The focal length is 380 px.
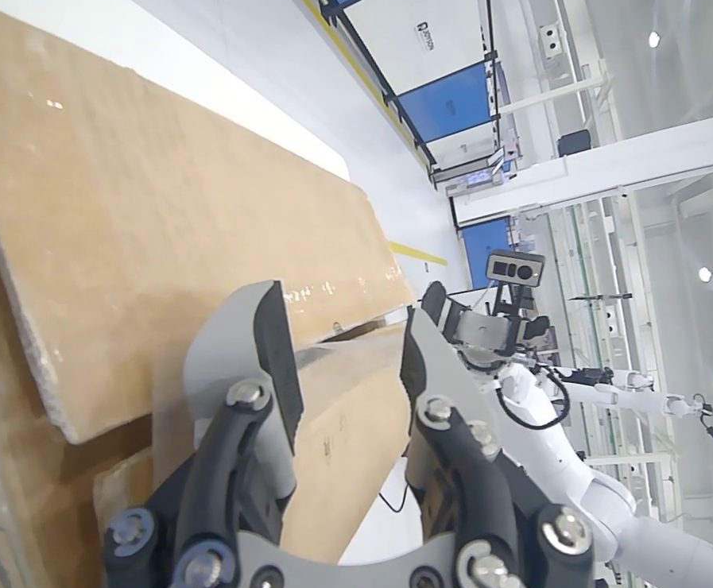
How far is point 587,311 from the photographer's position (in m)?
6.688

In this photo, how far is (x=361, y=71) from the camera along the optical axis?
10.810ft

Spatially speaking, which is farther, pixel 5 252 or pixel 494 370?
pixel 494 370

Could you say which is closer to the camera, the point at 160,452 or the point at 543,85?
the point at 160,452

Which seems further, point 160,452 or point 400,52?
point 400,52

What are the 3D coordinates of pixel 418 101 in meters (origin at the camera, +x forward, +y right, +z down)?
(4.116, 0.651, -2.035)

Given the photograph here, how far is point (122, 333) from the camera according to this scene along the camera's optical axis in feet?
0.340

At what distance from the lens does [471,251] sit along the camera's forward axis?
23.722ft

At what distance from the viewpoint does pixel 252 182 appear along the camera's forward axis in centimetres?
18.8

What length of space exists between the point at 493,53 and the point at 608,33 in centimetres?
397.3

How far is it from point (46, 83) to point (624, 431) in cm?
820.7

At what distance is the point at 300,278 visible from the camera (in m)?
0.200

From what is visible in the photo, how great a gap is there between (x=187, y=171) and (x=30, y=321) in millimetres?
84

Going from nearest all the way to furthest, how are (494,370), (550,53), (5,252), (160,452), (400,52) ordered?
(5,252), (160,452), (494,370), (400,52), (550,53)

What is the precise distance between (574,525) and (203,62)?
53.0cm

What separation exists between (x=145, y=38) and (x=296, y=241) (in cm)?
31.5

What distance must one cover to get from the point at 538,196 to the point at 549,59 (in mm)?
2121

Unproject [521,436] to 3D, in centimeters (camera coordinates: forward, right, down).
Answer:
(48.2, 21.3, 18.5)

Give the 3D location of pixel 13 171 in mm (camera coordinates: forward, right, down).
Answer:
(90, -85, -31)

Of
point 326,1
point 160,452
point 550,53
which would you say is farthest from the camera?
point 550,53

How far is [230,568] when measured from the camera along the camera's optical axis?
5.8 cm

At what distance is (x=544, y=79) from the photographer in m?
6.226

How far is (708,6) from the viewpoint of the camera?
487.4 cm
